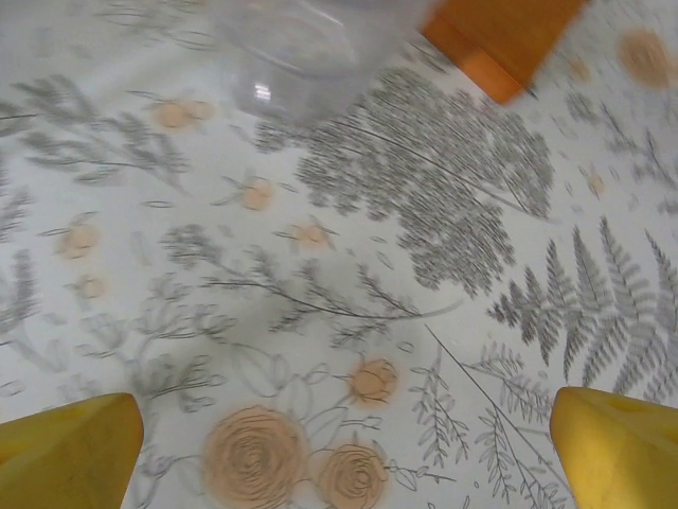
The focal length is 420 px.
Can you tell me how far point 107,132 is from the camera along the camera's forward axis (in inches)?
6.46

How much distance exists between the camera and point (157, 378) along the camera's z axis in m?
0.15

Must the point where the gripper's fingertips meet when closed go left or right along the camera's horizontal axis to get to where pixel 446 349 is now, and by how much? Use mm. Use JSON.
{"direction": "right", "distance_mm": 46}

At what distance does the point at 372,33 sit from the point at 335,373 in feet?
0.53

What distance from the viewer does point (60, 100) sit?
162mm

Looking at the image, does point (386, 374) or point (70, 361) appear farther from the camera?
point (386, 374)

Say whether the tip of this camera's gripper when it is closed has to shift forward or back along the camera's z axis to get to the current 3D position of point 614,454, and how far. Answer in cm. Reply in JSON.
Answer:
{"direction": "back", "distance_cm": 2.0}

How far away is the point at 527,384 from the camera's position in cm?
19.4

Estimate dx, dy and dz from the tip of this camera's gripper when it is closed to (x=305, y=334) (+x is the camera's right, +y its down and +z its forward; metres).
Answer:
(-0.016, -0.002, 0.078)

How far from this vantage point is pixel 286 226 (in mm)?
177

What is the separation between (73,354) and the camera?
0.490 ft

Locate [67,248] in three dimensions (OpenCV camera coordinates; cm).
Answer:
(-10.4, -0.2, 15.4)

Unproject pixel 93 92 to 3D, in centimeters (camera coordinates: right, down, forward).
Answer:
(-10.0, -6.5, 16.5)

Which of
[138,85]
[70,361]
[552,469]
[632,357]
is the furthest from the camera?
[632,357]

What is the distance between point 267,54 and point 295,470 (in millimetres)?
172

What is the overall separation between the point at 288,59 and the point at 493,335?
0.503 feet

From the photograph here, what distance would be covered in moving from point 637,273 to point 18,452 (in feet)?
0.86

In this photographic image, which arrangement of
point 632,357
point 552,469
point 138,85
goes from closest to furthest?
point 138,85
point 552,469
point 632,357

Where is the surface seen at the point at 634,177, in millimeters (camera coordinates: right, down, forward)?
(165, -43, 231)

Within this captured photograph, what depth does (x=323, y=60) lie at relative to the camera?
0.18m

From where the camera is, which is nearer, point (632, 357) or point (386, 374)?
point (386, 374)

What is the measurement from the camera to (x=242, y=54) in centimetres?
17.7

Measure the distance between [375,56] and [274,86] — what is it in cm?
6.2

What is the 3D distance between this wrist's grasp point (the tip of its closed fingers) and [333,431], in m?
0.08

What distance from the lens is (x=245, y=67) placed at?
0.17m

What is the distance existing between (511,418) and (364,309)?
3.38 inches
